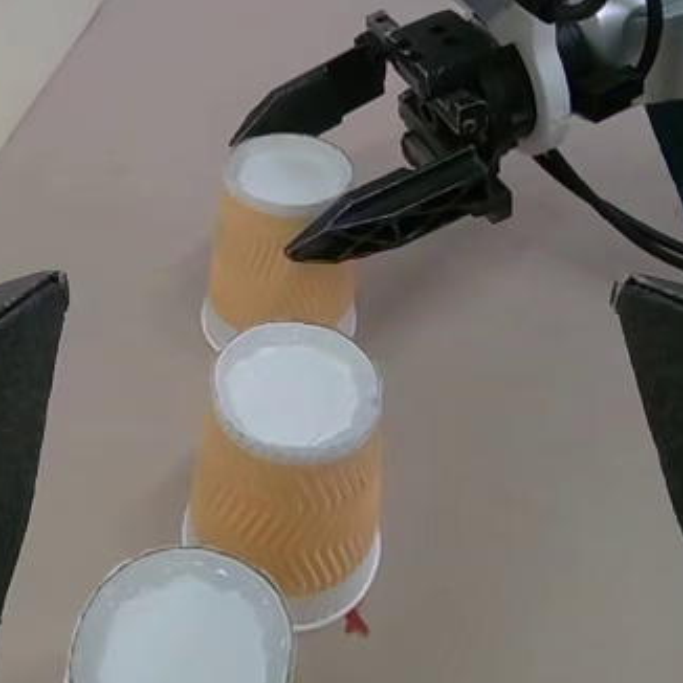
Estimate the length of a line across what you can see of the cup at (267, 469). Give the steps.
Physical size ~ 5.8 cm
Edge pixels: (199, 456), (380, 491)
Size in pixels = sqrt((380 - 199)**2 + (491 - 456)**2) = 184 px
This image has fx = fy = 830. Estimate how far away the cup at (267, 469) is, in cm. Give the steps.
Depth = focal length * physical size / size in pixels = 830 * 5.8 / 184 = 26.2 cm
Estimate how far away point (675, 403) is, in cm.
9.0
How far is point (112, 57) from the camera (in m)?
0.577
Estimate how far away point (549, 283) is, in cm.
40.4
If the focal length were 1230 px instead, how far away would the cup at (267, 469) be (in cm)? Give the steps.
Depth = focal length * physical size / size in pixels = 1230 * 5.8 / 184 = 38.8 cm
